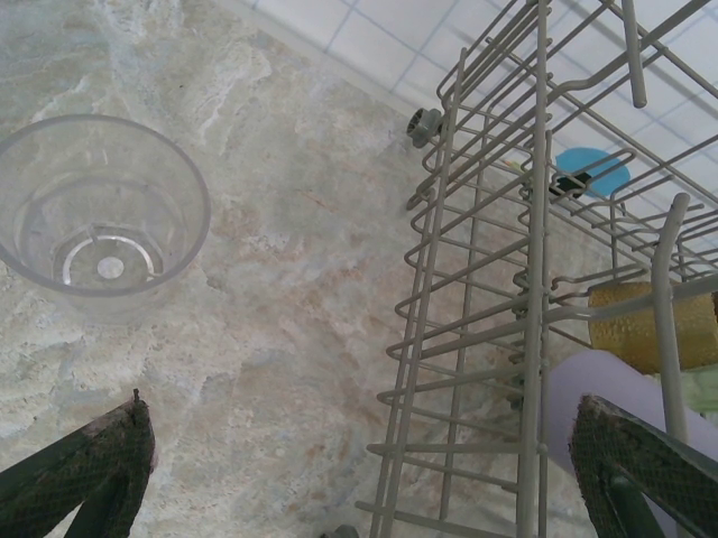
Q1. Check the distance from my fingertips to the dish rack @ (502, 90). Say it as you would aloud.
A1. four hundred six millimetres

